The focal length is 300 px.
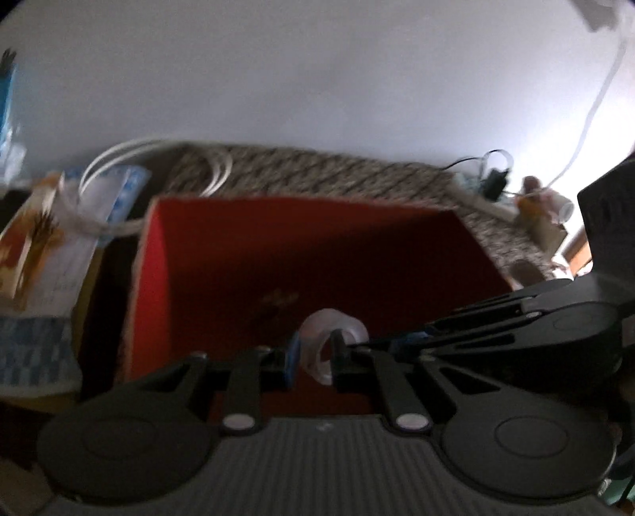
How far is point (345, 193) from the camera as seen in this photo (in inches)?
19.02

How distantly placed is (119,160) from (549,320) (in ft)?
1.997

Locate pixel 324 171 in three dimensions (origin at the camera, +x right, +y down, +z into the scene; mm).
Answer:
(-5, -168, 514)

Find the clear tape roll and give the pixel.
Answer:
(312,345)

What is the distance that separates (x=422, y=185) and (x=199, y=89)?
0.474m

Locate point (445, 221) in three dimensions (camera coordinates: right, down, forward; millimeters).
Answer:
(125, -45, 292)

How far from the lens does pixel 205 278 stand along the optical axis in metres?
0.261

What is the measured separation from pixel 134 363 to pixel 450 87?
0.673 meters

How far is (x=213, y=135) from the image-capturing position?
483 mm

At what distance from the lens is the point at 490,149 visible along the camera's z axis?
64.8 cm

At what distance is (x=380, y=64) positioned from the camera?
447 millimetres

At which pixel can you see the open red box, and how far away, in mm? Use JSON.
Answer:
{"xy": [222, 254], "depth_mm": 246}

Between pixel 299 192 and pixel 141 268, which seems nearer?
pixel 141 268

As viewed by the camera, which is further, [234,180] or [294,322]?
[234,180]

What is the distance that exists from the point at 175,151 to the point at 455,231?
48.2 cm

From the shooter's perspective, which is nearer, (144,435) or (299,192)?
(144,435)

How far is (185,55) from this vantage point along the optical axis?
0.354m

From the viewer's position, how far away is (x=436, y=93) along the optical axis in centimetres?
51.0

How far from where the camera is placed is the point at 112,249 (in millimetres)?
303
